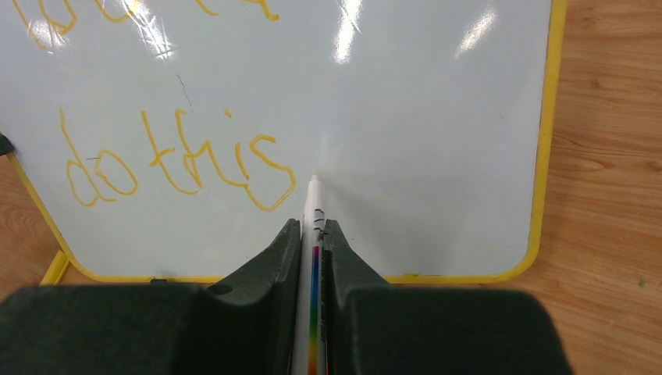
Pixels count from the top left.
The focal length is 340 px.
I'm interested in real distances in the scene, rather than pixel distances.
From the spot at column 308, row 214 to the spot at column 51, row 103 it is 19.0 cm.
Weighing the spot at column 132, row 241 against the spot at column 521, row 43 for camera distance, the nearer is the spot at column 521, row 43.
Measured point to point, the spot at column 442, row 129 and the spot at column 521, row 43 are 5.0 cm apart.
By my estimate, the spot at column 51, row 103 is 21.2 cm from the camera.
